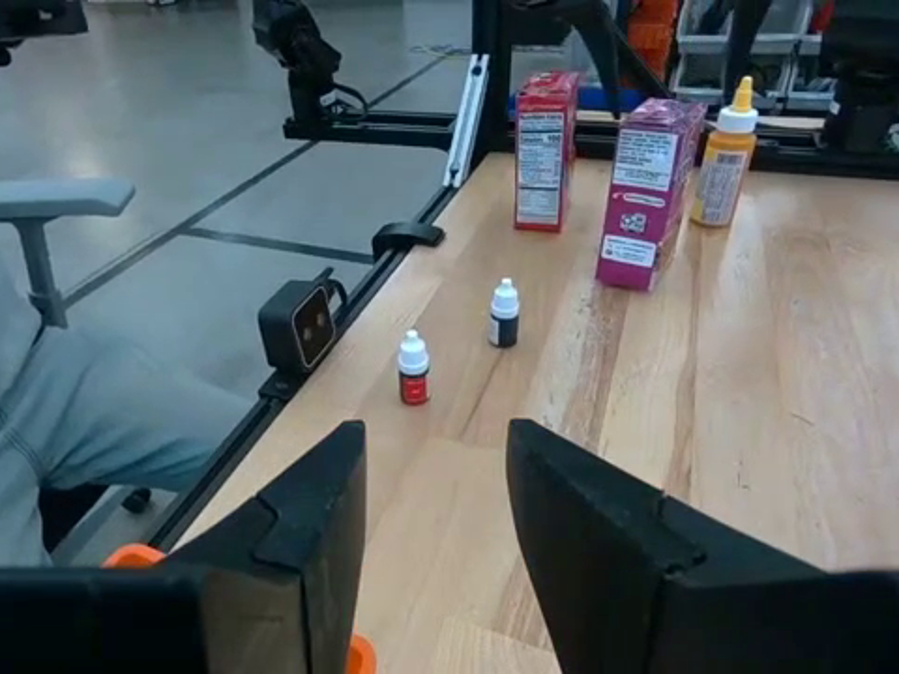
Operator: Seen from the camera, does reaching the white-capped small bottle located at (504,309) from its left put the hand between the yellow squeeze bottle located at (733,137) and the white-capped small bottle located at (504,309)?
Robot: No
Operator: As a shutter curtain closes across the frame starting from the right, which is hidden last, the yellow squeeze bottle located at (733,137) or the white-capped small bottle located at (504,309)?
Robot: The white-capped small bottle
Operator: With a gradient filter shading the upper part of the frame, which of the white-capped small bottle located at (504,309) or the yellow squeeze bottle located at (733,137) receives heavier shading?
Robot: The yellow squeeze bottle
Operator: If this photo were flipped upside down, would the yellow squeeze bottle located at (733,137) appear above the white-capped small bottle located at (504,309)?
Robot: No
